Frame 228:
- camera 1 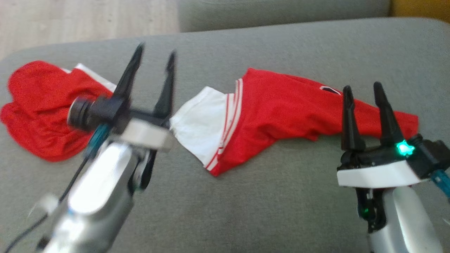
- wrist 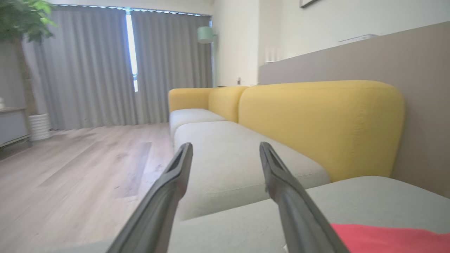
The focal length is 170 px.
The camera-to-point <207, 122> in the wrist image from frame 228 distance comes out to 59.1 inches.
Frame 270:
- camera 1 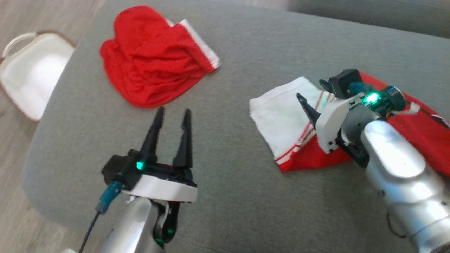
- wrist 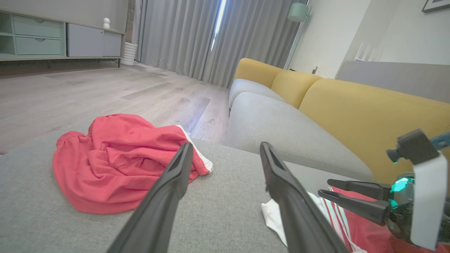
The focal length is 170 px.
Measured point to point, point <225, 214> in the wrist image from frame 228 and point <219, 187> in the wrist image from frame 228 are 6.5 inches apart.
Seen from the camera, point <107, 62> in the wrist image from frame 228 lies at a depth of 115.7 inches.
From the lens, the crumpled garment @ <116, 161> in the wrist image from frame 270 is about 8.7 inches away.
